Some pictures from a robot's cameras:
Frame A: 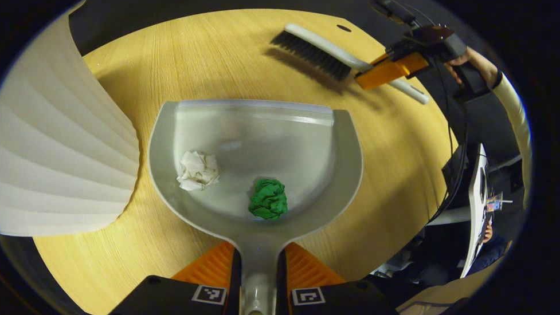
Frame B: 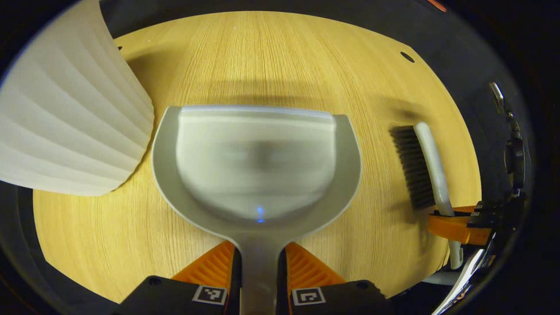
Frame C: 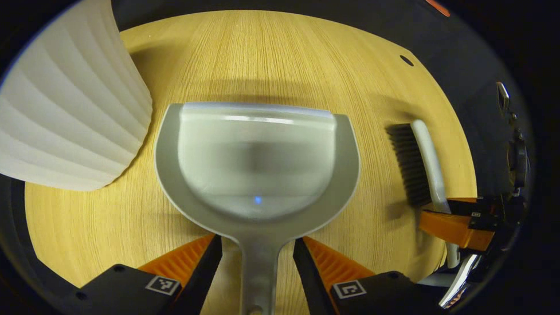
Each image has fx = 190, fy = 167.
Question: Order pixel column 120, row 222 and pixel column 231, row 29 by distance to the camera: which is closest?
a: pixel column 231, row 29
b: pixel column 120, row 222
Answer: b

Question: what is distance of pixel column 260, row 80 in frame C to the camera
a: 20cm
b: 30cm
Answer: a

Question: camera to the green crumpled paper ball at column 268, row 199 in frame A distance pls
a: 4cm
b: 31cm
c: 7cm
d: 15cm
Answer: d

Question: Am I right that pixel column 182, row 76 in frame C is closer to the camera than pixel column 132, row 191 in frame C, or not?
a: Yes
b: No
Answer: b

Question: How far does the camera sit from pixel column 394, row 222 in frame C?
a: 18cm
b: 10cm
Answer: a

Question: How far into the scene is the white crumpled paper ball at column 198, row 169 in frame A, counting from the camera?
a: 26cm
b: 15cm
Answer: b

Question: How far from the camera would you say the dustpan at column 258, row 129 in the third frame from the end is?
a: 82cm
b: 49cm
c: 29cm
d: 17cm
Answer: d

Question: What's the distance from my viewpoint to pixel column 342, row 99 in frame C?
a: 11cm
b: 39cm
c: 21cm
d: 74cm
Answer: c

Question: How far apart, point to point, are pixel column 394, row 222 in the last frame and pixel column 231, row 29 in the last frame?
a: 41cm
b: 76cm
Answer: a

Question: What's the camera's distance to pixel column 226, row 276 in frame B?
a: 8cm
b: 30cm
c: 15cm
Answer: a

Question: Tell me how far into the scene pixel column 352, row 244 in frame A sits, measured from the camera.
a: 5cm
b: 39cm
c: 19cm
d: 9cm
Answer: c

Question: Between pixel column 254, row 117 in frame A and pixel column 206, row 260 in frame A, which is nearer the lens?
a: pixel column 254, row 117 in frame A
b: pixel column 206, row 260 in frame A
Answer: b

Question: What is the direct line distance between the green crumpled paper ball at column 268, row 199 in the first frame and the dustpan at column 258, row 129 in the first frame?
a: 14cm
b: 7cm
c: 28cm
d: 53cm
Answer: b

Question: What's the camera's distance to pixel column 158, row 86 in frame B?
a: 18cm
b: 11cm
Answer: a

